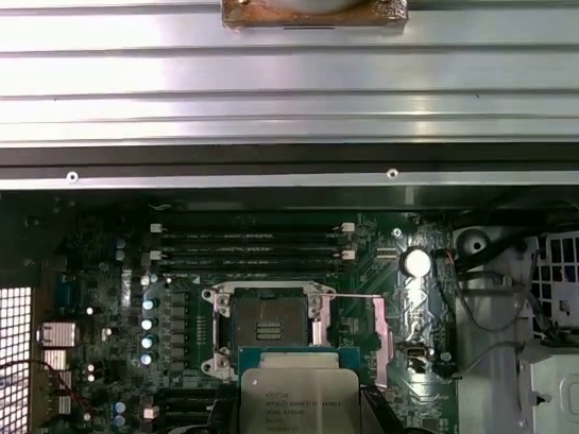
Prompt: Could you estimate how far the cpu cover near <357, 333> is from the camera? Tell me briefly.
Response: About 0.318 m from the camera.

Prompt: Of the point at <44, 189> and the point at <471, 128>, which sits deeper in the scene? Answer in a sentence.
Response: The point at <471, 128> lies farther out.

Prompt: Is the point at <388, 301> less than 0.2 m out from the lens? (yes/no)
Response: No.

Prompt: The point at <35, 235> vs the point at <374, 124>, which is nearer the lens? Answer in a sentence.
Response: That's the point at <35, 235>.

Prompt: depth from camera for the point at <319, 81>
Answer in a sentence.
Response: Its depth is about 0.363 m.

Prompt: At what distance from the camera does the point at <482, 13> appear? Answer in a sentence.
Response: The camera is 0.369 m from the point at <482, 13>.

Prompt: How long would a straight line from the cpu cover near <357, 333> to the point at <374, 124> be? Answer in a sentence.
Response: I'd say 0.172 m.

